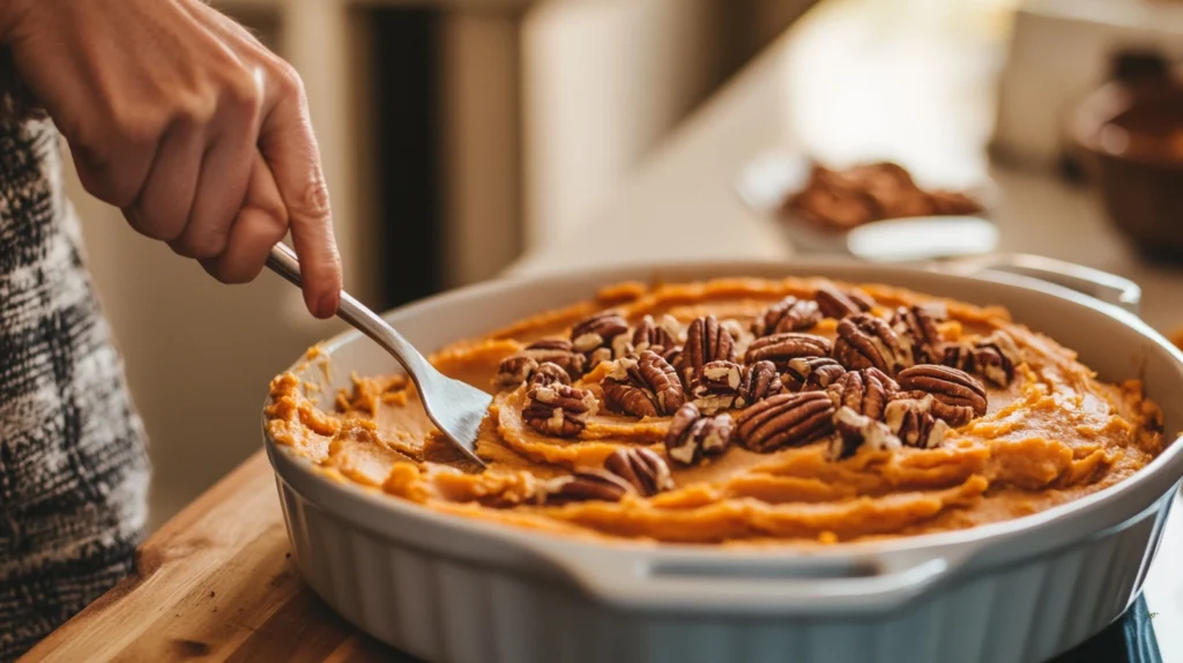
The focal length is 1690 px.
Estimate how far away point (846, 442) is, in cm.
48.8
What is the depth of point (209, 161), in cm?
48.0
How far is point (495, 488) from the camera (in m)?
0.48
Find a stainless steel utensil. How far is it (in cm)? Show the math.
Location: (429, 380)
Edge pixels: (275, 246), (483, 461)
Size in the image = sqrt((483 - 275)^2 + (461 - 246)^2) = 299 px
Real size ≈ 9.6 cm
Distance from the camera = focal length * real size / size in the image = 1690 * 9.6 / 299 = 54.3 cm
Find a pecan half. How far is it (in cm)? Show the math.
Location: (786, 421)
Edge pixels: (736, 431), (833, 409)
Size in the image = sqrt((833 - 736)^2 + (431 - 409)^2) = 99 px
Real size ≈ 2.9 cm
Distance from the camera = focal length * real size / size in the image = 1690 * 2.9 / 99 = 49.5 cm
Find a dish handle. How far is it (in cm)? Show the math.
Location: (756, 581)
Edge pixels: (550, 560), (951, 574)
Size in the image = sqrt((951 - 550)^2 + (574 - 560)^2) = 401 px
Real size ≈ 9.8 cm
Distance from the camera = focal length * real size / size in the image = 1690 * 9.8 / 401 = 41.3 cm
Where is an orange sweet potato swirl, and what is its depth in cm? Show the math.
Location: (735, 485)
Edge pixels: (274, 436), (1161, 442)
Size in the image = sqrt((1161 - 274)^2 + (442 - 436)^2) = 887 px
Real size ≈ 26.2 cm
Distance from the camera = focal length * real size / size in the image = 1690 * 26.2 / 887 = 49.9 cm
